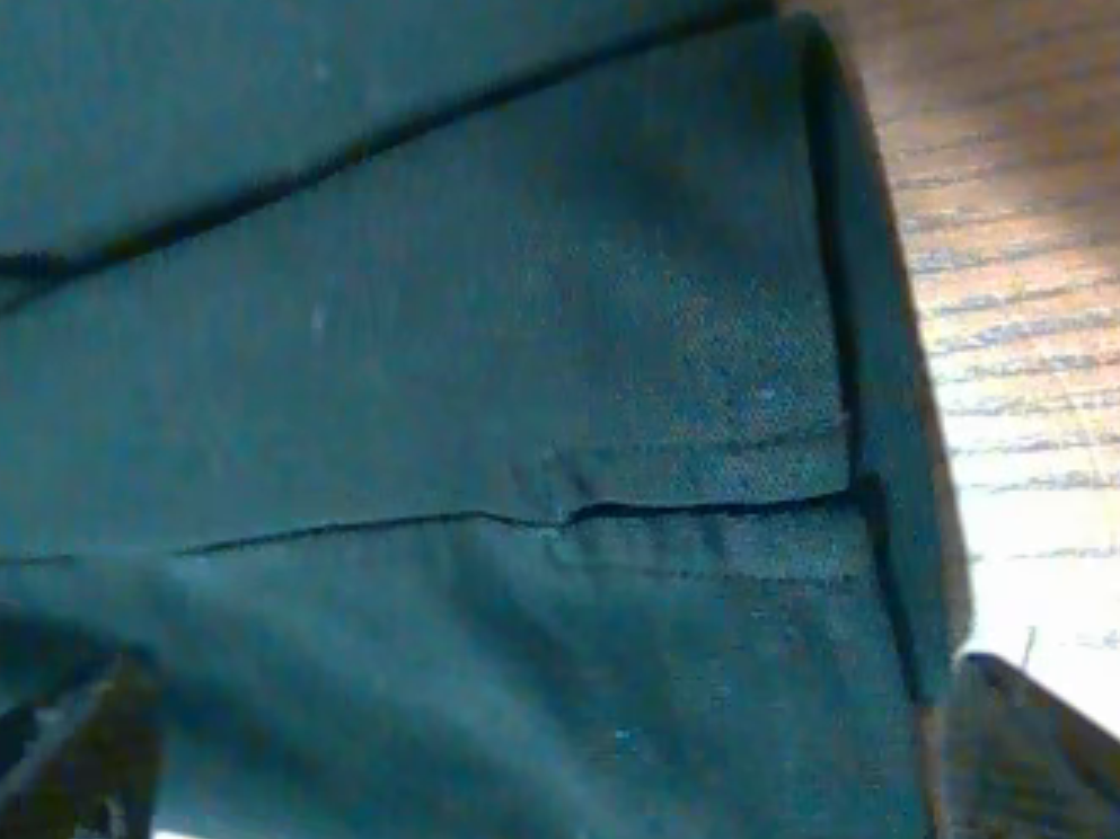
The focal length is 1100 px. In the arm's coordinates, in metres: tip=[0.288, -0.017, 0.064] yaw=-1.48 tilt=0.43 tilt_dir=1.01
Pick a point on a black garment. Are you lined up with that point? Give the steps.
Black garment: at (191, 255)
Spot straight below the gripper: (727, 490)
Error right in the image ≈ -0.096 m
Error up in the image ≈ 0.031 m
Image right, in the arm's axes = (cos(yaw), sin(yaw)) = (cos(-1.48), sin(-1.48)) = (0.091, -0.996)
Image up, in the arm's axes = (-sin(yaw), cos(yaw)) = (0.996, 0.091)
Move = error right × image right + error up × image up = -0.096 × (0.091, -0.996) + 0.031 × (0.996, 0.091) = (0.022, 0.098) m
New position = tip + move = (0.288, -0.017) + (0.022, 0.098) = (0.310, 0.081) m
Distance to move = √(0.022² + 0.098²) = 0.100 m
Lined up (within 0.02 m)? 0.100 ≥ 0.02, so no
